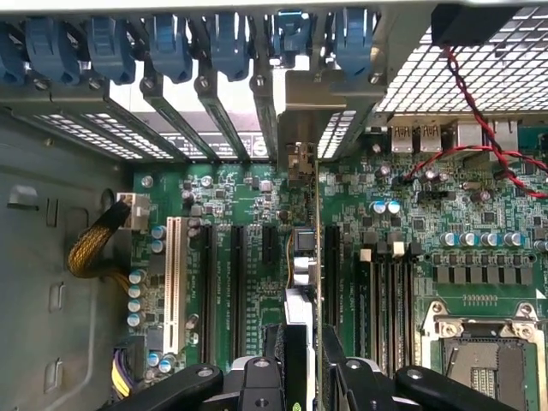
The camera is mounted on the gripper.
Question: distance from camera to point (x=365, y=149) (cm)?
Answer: 22.7 cm

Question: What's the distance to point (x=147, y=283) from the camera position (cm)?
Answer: 22.6 cm

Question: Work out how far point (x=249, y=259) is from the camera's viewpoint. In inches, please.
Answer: 8.9 in

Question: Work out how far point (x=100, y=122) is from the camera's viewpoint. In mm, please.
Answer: 149 mm

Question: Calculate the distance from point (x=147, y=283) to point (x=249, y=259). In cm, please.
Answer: 7.1 cm

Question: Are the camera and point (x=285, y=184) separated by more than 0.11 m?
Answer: yes

